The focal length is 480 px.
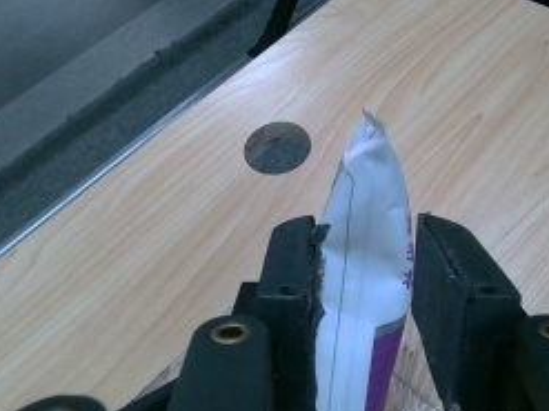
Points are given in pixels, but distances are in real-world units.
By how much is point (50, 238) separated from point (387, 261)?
31.3 cm

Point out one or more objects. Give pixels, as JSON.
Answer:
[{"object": "pouch", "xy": [363, 218]}]

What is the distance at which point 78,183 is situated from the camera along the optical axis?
118.9 centimetres

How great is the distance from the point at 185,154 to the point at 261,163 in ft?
0.191

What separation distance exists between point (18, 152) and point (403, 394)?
127.4cm

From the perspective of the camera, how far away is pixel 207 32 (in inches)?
56.17

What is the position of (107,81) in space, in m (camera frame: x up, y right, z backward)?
(0.339, -0.452, -1.379)

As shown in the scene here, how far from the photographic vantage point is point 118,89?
1.349 m

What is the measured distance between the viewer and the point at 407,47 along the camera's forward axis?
39.1 cm

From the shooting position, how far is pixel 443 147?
0.330m

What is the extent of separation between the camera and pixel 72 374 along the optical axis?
0.944 ft

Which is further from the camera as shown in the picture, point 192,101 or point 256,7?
point 256,7

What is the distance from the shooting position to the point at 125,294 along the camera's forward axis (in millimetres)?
311

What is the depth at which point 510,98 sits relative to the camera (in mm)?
344

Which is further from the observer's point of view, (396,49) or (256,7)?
(256,7)

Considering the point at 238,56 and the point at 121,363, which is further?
the point at 238,56

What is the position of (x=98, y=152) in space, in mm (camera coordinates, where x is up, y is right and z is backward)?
(129, -428, -1234)

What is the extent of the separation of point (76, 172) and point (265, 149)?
0.967 m
